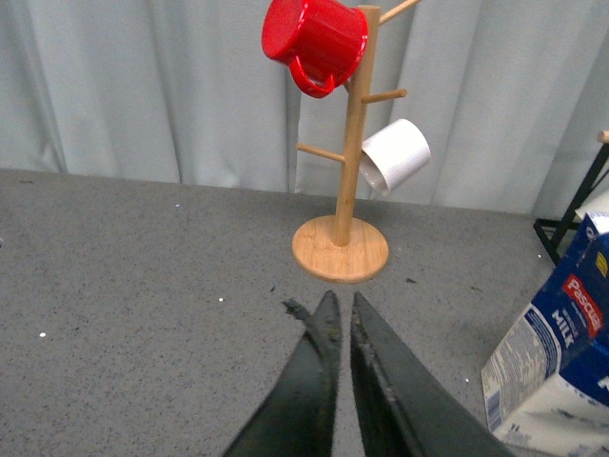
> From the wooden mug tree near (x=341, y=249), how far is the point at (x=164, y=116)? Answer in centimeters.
34 centimeters.
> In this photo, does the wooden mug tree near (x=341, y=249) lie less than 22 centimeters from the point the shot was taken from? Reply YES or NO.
NO.
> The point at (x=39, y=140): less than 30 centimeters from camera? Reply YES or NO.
NO.
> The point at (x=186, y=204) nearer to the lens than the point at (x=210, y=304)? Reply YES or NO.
NO.
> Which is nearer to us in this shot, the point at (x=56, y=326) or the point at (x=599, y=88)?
The point at (x=56, y=326).
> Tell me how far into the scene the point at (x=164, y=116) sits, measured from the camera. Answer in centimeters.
58 centimeters.
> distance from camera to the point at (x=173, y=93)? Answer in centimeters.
57 centimeters.
